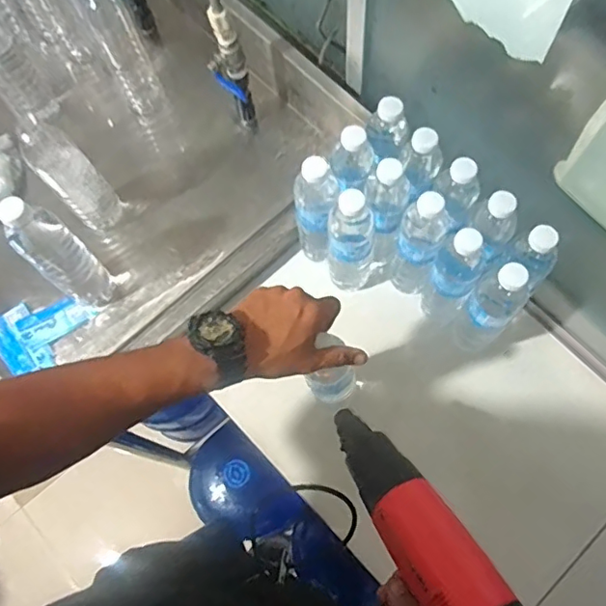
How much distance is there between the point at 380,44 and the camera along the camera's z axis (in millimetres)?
712

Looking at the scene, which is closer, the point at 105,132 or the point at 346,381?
the point at 346,381

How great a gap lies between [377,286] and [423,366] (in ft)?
0.468

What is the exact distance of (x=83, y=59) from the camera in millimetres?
976

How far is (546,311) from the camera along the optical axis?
0.766 meters

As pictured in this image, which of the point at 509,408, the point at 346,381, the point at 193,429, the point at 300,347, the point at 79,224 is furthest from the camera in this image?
the point at 193,429

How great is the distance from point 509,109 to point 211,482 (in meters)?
0.939

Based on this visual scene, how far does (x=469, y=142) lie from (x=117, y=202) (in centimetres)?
50.9

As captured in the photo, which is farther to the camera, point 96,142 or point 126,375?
point 96,142

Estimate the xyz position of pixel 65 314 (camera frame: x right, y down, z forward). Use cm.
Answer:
(-33.4, 1.9, 80.4)

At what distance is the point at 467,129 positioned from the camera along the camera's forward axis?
71.0cm

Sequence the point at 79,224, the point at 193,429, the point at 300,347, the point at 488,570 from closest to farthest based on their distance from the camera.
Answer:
the point at 488,570
the point at 300,347
the point at 79,224
the point at 193,429

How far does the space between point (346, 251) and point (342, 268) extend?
0.120m

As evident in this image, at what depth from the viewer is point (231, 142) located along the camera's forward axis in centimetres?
90.9

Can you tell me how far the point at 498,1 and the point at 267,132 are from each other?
43.6cm

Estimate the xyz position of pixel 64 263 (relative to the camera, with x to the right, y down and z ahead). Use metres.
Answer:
(-0.293, -0.046, 0.709)

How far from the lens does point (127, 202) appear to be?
2.855ft

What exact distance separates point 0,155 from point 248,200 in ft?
1.270

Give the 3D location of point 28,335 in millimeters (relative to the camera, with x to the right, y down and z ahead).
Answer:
(-381, 48, 796)

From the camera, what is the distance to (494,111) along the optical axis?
69.2 cm

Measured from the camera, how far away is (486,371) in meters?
0.784

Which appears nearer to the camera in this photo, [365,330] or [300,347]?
[300,347]

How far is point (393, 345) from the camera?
80.8 centimetres
